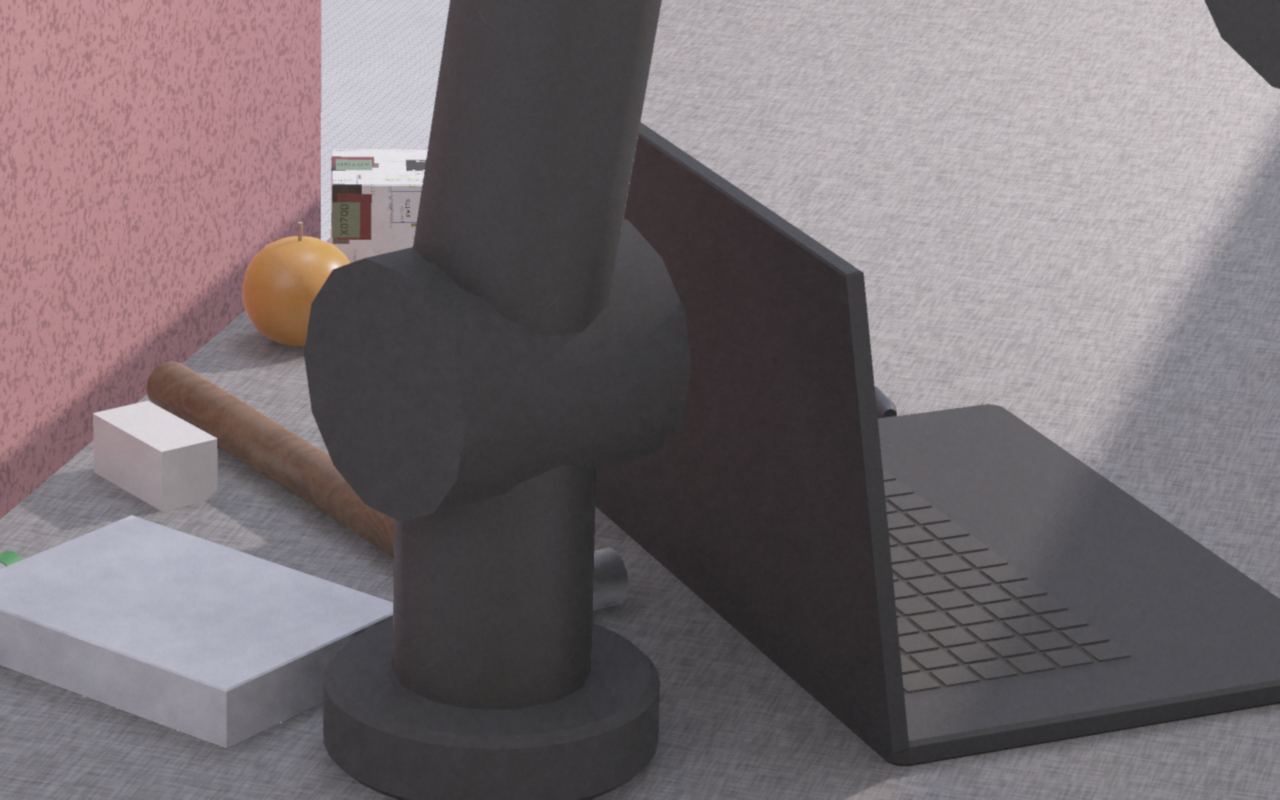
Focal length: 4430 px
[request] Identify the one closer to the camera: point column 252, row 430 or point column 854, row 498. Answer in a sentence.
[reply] Checking point column 252, row 430 against point column 854, row 498, the one with less depth is point column 854, row 498.
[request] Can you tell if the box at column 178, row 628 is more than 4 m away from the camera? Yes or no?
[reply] No
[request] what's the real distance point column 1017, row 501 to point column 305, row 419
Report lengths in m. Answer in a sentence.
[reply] The actual distance between point column 1017, row 501 and point column 305, row 419 is close to 0.4 m.
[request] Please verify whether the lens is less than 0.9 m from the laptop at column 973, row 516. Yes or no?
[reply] No
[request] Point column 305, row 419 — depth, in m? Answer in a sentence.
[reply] Point column 305, row 419 sits 2.2 m from the camera.
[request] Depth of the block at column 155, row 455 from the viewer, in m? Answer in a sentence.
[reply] The camera sees the block at column 155, row 455 at a depth of 2.1 m.
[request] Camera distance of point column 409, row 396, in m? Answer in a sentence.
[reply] As far as I can tell, point column 409, row 396 is 1.8 m from the camera.
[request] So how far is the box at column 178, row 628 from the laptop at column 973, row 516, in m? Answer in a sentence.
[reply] The vector from the box at column 178, row 628 to the laptop at column 973, row 516 has a length of 0.4 m.
